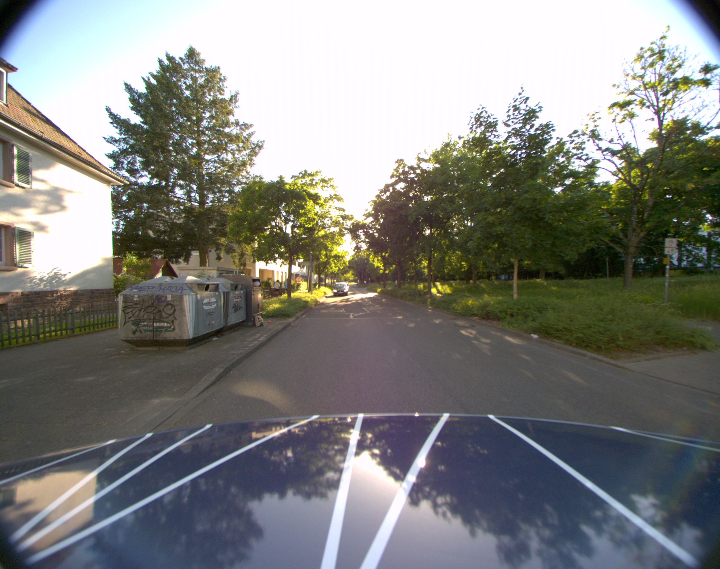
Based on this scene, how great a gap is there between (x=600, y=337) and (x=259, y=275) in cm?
3509

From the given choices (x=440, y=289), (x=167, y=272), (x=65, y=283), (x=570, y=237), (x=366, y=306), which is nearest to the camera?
(x=570, y=237)

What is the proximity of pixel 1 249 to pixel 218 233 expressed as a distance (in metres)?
15.5

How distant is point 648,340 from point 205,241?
27.1 meters

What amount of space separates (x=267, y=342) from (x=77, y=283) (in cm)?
1043

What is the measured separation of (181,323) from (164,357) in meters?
0.88

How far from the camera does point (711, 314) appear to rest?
7916mm

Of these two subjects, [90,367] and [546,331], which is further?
[546,331]

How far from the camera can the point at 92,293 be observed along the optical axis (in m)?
11.5

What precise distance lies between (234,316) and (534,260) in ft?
33.5

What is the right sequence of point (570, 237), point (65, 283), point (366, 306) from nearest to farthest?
1. point (570, 237)
2. point (65, 283)
3. point (366, 306)

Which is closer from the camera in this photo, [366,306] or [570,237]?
[570,237]

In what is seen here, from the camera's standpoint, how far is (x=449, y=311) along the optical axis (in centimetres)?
1251

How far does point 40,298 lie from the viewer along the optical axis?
9.34 metres

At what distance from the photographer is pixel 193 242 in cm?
2405

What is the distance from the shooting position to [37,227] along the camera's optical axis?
366 inches

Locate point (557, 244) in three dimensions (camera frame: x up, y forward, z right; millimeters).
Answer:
(1533, 9009, 6993)

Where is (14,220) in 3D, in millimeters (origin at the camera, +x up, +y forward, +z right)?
(2270, 8578, -11779)

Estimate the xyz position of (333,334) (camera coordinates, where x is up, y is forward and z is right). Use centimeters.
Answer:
(-156, 832, -93)

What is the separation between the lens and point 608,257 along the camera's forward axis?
24816 millimetres

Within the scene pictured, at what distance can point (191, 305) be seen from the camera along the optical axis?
5484mm

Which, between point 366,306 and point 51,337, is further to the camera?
point 366,306

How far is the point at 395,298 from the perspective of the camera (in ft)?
84.0
